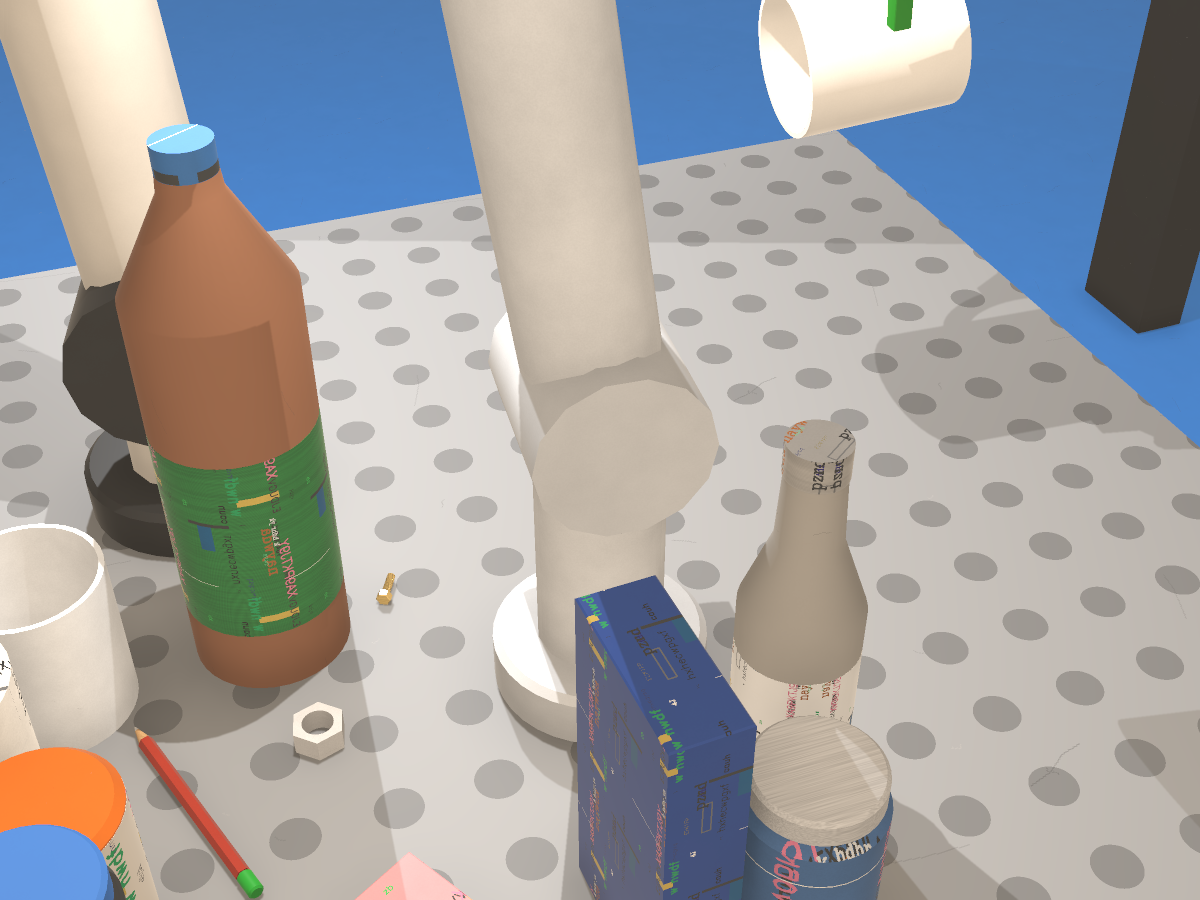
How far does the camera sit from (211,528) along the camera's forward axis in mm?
757

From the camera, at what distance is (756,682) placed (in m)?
0.683

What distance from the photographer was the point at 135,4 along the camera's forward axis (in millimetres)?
750

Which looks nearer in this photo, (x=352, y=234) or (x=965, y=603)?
(x=965, y=603)

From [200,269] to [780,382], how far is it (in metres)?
0.492

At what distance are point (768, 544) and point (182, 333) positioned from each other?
0.285m

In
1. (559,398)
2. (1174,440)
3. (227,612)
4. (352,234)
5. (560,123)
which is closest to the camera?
(560,123)

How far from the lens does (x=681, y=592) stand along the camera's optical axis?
0.837 metres

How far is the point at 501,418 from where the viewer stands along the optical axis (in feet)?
3.369

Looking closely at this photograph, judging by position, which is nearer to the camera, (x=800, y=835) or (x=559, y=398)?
(x=800, y=835)

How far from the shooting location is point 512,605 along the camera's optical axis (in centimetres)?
82.9

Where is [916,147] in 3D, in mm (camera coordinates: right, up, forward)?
(669, 639, 3147)

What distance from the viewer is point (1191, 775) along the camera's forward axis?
778 millimetres

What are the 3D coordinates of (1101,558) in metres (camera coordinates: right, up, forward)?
(0.307, -0.066, 0.912)

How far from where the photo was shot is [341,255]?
1.202 meters

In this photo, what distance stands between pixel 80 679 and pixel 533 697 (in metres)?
0.233

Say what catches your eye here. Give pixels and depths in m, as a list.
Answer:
- bolt (385, 592): 0.877 m
- nut (315, 721): 0.801 m

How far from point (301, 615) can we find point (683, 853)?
0.973 feet
